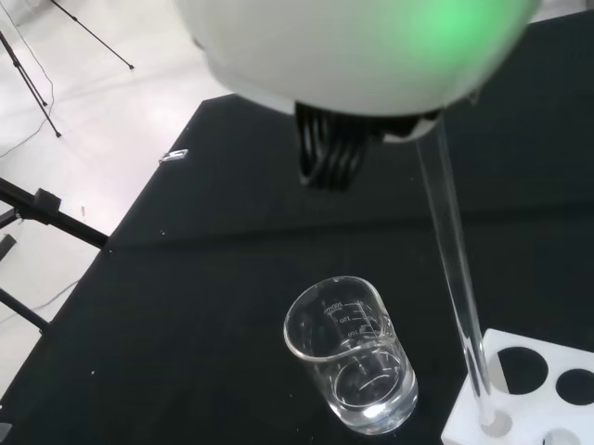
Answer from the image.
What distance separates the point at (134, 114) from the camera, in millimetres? 2962 mm
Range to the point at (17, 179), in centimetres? 293.2 cm
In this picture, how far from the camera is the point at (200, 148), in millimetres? 817 mm
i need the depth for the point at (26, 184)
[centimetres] 283.8 cm
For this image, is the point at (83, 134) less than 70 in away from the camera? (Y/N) N
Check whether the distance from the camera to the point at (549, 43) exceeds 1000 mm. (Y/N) N
